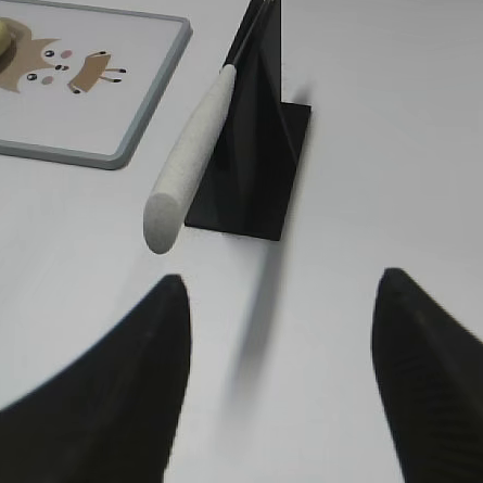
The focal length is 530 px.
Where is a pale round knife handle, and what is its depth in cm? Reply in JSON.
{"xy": [175, 189], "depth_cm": 25.8}
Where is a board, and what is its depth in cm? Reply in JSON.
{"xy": [72, 97], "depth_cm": 51.3}
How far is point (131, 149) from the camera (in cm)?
47.6
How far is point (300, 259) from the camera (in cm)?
40.6
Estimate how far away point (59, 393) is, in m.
0.074
